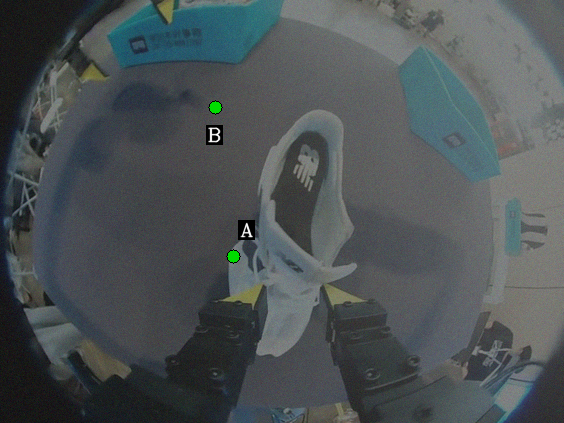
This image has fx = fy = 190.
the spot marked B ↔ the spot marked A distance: 9 in
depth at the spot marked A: 9 in
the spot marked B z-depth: 10 in
